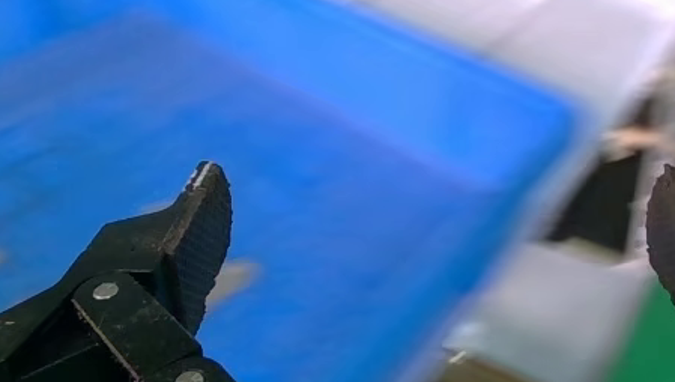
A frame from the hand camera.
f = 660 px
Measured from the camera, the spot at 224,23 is 440 mm away.
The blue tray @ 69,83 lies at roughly 424 mm from the camera.
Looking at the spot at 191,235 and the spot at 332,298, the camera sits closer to the spot at 191,235.
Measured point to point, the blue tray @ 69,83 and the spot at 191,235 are 331 mm apart.
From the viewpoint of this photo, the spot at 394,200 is 347 mm away.
